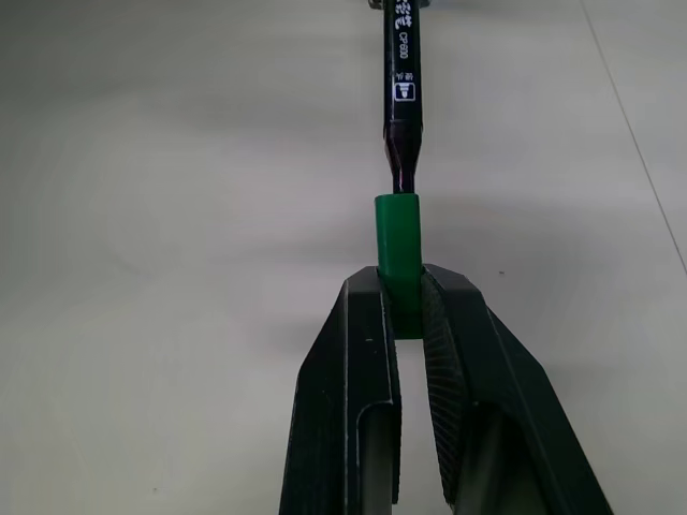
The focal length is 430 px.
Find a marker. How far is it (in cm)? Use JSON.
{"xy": [405, 97], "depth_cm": 11.2}
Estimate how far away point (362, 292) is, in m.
0.079
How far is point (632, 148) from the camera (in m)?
0.268
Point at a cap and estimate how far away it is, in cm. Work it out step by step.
Pixel: (397, 252)
Edge pixels: (396, 194), (403, 338)
Size in the image = sqrt((403 - 396)^2 + (338 - 194)^2) = 144 px
True size ≈ 3.3 cm
Distance from the camera = focal length * true size / size in the image = 430 * 3.3 / 144 = 9.9 cm
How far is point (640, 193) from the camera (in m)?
0.254
